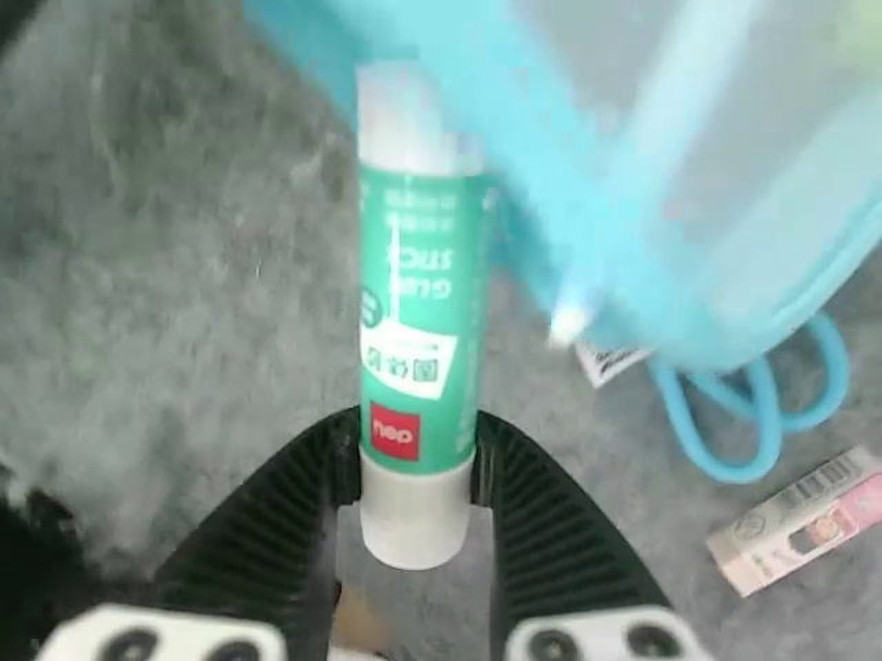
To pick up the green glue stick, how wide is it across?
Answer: 0.8 inches
